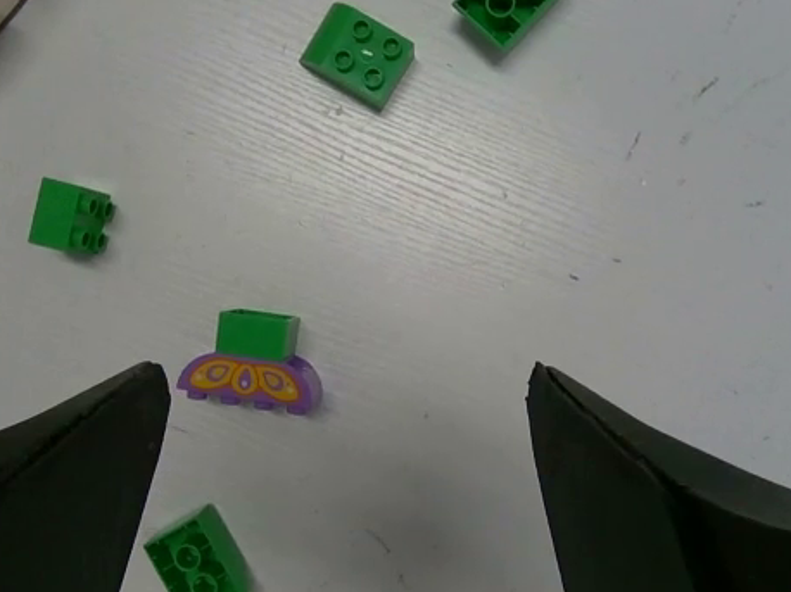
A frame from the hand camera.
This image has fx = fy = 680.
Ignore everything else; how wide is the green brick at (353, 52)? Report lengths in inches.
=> 1.8
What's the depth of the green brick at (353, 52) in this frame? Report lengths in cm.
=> 30.9
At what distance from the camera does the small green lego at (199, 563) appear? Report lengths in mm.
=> 321
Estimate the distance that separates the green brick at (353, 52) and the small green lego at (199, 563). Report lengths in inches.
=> 9.9
